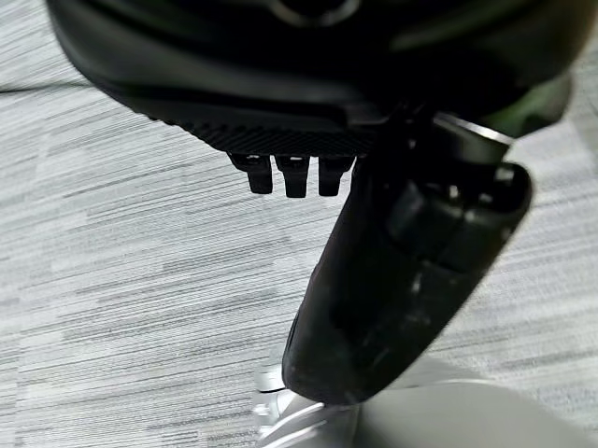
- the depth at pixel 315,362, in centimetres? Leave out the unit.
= 9.0
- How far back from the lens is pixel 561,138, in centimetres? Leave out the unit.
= 60.6
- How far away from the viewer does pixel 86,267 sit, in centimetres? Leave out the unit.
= 71.0
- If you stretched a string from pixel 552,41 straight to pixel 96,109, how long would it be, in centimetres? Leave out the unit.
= 112.7
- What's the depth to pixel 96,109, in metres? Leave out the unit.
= 0.860
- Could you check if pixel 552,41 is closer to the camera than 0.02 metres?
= Nope.
